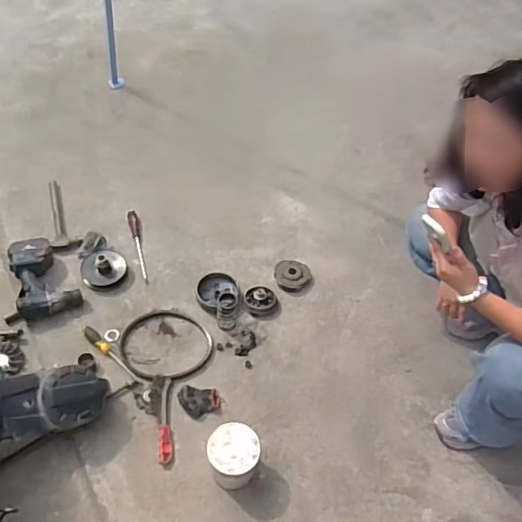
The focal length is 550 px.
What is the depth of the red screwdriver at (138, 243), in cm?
170.7
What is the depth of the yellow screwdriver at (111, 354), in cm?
145.2
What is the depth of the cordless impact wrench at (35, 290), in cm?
154.1
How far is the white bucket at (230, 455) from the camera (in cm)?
127.6
